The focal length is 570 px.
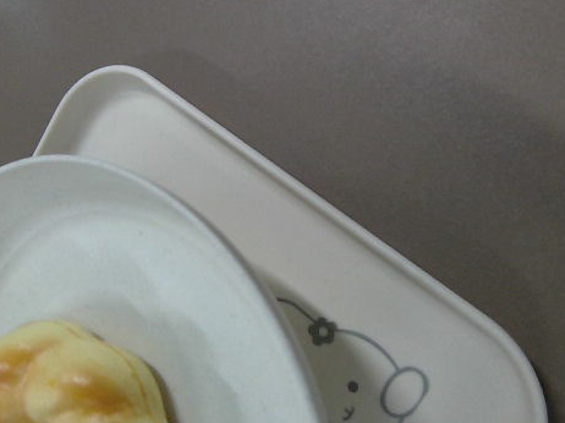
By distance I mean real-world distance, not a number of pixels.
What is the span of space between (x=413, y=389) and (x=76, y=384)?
0.107 meters

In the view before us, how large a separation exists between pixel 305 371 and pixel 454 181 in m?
0.077

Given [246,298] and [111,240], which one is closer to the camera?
[246,298]

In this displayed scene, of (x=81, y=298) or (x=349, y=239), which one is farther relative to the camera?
(x=81, y=298)

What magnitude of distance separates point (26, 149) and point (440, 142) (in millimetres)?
191

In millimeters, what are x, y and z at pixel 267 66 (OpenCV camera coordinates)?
(-6, -55, 211)

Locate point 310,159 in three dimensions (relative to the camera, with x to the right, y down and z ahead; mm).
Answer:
(10, -19, 203)

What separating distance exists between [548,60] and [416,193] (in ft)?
0.185

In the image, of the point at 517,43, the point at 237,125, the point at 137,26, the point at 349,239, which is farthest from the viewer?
the point at 137,26

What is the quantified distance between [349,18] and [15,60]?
0.169 m

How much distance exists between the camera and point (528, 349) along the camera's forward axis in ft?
0.558

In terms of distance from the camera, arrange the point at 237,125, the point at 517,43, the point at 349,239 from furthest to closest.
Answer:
the point at 237,125, the point at 349,239, the point at 517,43

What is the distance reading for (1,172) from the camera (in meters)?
0.202

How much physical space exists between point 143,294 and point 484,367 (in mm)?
117

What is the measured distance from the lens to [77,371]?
0.183 metres

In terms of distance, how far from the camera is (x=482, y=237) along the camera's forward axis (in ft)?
0.579

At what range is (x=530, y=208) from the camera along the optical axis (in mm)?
171

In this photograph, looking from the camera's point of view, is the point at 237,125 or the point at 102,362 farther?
the point at 237,125

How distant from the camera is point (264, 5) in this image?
21.3 cm

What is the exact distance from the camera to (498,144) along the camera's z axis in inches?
6.89

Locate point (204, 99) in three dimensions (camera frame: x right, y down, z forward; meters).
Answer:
(-0.031, -0.044, 0.223)

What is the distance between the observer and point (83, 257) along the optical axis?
215mm

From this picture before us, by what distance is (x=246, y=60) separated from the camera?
215 mm
